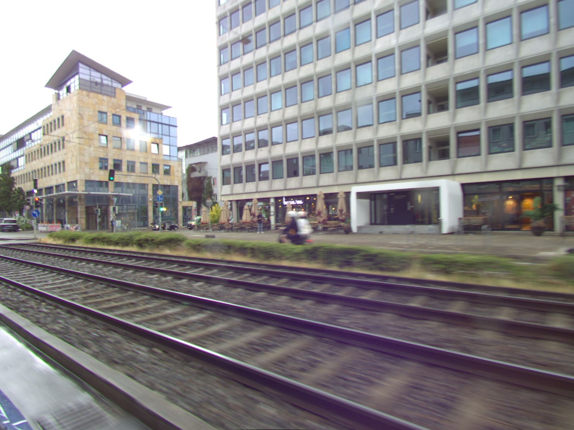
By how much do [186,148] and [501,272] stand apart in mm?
74650

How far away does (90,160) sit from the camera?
1964 inches

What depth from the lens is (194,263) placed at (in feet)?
40.2

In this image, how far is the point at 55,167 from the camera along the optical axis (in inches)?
2154

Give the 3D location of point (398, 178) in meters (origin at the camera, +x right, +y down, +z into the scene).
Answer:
(8.42, -2.65, 27.31)

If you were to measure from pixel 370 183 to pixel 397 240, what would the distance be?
983 cm

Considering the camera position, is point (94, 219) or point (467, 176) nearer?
point (467, 176)

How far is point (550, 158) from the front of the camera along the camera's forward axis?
21679 mm

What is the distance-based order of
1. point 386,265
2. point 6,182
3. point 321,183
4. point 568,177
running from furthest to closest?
1. point 6,182
2. point 321,183
3. point 568,177
4. point 386,265

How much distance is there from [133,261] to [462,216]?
2094 cm

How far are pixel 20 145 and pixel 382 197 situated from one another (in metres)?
70.0

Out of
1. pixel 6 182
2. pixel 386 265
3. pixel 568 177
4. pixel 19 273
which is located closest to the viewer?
pixel 386 265

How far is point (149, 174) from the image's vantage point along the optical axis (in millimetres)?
56996

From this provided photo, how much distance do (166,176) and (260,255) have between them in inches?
2086

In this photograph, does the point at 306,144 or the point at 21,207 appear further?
the point at 21,207

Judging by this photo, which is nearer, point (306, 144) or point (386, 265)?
point (386, 265)

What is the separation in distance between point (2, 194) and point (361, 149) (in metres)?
60.7

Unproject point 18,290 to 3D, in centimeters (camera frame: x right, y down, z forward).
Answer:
(-596, 163, 774)

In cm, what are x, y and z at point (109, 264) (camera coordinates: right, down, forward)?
(-663, 179, 1312)

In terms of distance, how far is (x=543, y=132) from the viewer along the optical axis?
49.6m

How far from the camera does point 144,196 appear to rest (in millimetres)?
56755

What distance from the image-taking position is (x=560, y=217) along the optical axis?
21.6 m

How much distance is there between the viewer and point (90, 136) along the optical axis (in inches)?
1966
